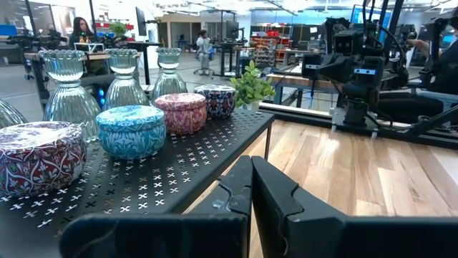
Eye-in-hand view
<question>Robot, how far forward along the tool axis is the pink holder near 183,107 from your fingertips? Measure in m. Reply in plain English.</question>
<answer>The approach-axis offset between the TCP and the pink holder near 183,107 is 0.157 m.</answer>
